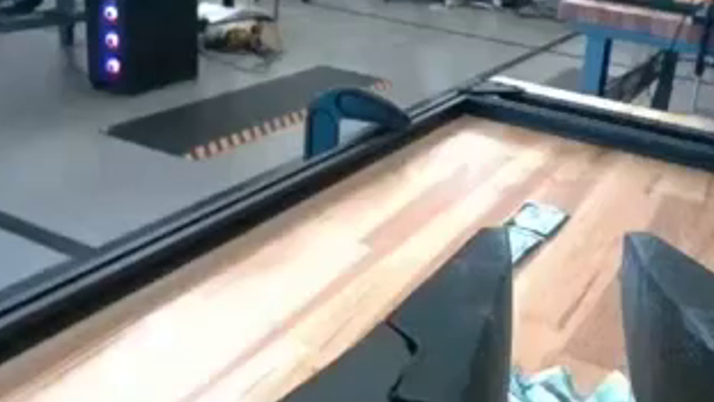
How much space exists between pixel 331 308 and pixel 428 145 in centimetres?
29.9

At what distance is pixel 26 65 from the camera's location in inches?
155.01

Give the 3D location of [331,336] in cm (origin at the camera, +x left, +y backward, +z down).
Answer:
(1.2, -43.4, 7.5)

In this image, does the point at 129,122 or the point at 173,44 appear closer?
the point at 129,122

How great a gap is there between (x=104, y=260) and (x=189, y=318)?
2.51 inches

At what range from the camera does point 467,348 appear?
7.1 cm

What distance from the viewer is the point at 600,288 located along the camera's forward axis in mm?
484

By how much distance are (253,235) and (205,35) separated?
12.735ft

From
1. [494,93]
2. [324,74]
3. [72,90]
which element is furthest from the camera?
[324,74]

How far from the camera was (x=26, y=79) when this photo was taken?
145.74 inches

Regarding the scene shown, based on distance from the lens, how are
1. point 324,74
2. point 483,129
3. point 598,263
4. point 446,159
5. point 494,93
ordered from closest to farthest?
point 598,263, point 446,159, point 483,129, point 494,93, point 324,74

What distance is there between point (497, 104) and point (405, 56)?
12.094 feet

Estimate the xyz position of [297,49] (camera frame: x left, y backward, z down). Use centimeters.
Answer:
(33.3, -444.3, -88.8)

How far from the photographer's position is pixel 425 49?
454.8 centimetres

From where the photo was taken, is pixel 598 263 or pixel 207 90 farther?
pixel 207 90

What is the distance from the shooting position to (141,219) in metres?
2.476

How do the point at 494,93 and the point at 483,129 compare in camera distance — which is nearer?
the point at 483,129

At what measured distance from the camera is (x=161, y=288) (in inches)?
18.83

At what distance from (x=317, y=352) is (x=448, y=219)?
0.630 feet

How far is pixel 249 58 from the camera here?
13.963ft

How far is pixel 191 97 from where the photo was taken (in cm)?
357.2

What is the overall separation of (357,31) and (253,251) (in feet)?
14.831

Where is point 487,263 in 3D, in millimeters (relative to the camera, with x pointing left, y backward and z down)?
(-17, -95, 8)
